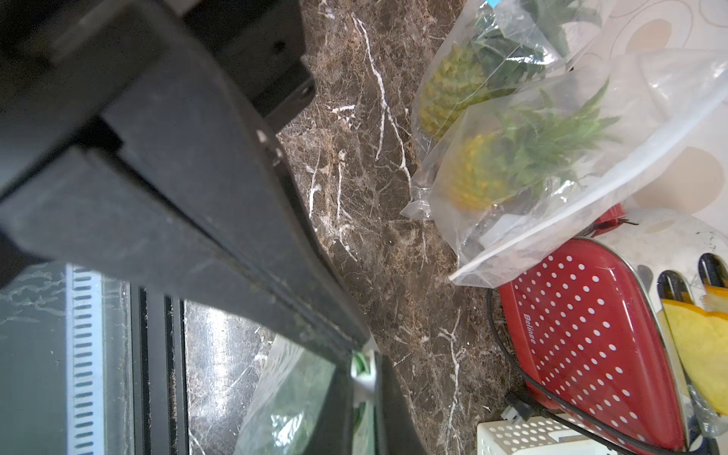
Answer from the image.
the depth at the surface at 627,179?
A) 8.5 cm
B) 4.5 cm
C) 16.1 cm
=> C
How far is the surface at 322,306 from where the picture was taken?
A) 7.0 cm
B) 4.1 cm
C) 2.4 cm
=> A
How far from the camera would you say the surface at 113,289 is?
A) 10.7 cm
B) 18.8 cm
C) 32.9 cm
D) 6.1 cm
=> C
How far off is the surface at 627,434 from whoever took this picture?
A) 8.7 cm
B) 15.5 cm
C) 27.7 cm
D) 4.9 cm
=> C
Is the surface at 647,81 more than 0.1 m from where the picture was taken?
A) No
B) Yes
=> B
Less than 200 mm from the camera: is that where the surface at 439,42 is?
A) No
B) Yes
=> A
